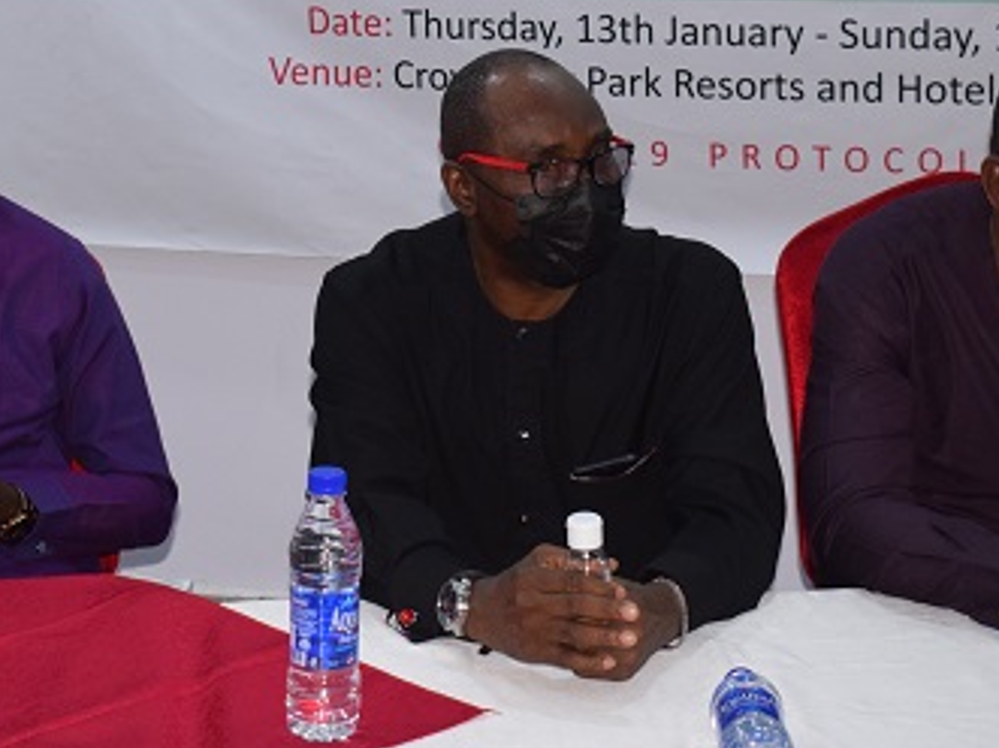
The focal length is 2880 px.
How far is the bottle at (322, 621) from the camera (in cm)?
248.4
